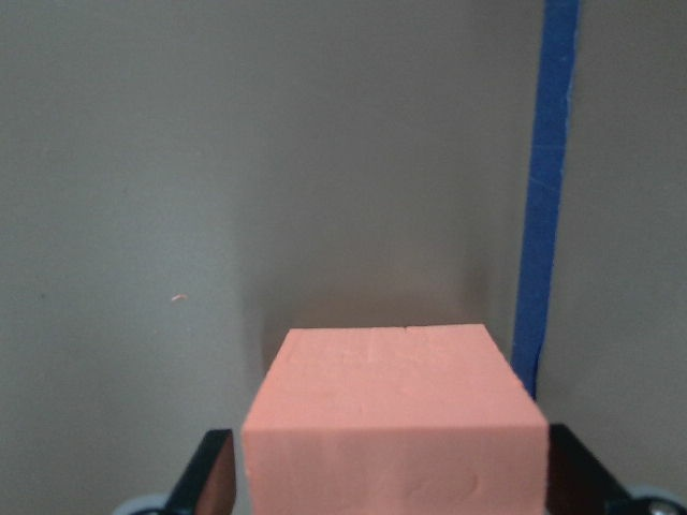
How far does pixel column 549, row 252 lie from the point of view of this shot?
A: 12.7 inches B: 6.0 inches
B: 6.0 inches
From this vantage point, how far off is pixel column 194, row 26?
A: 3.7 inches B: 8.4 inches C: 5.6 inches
C: 5.6 inches
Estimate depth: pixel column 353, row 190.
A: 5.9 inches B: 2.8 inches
A: 5.9 inches
